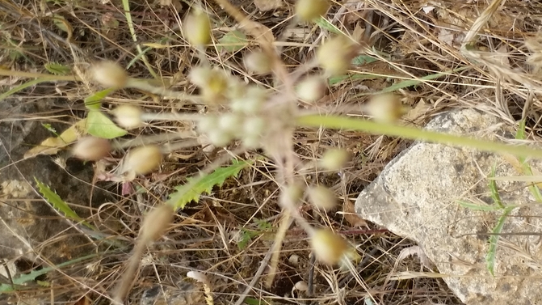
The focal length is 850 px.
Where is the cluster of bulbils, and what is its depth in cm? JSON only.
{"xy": [247, 109], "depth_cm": 17.5}
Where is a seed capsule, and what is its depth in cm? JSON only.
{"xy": [328, 246], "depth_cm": 17.7}
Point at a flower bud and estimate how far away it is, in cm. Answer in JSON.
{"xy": [336, 55], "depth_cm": 18.2}
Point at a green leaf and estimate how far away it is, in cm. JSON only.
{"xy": [36, 275], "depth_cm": 30.7}
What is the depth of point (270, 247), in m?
0.316
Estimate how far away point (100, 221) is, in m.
0.316
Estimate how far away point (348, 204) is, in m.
0.314
